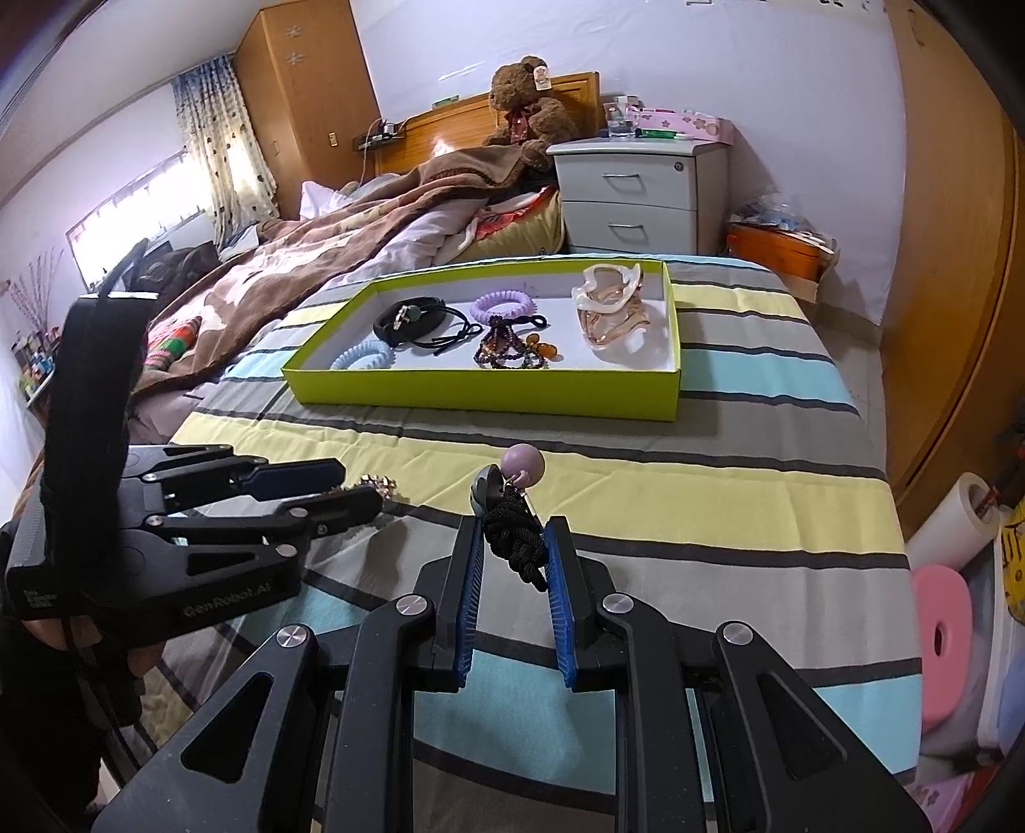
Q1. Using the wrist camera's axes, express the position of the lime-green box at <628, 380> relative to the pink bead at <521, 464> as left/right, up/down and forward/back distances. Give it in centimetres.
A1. 5.4 cm to the right, 3.5 cm up, 5.9 cm forward

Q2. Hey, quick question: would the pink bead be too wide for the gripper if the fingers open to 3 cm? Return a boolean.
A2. false

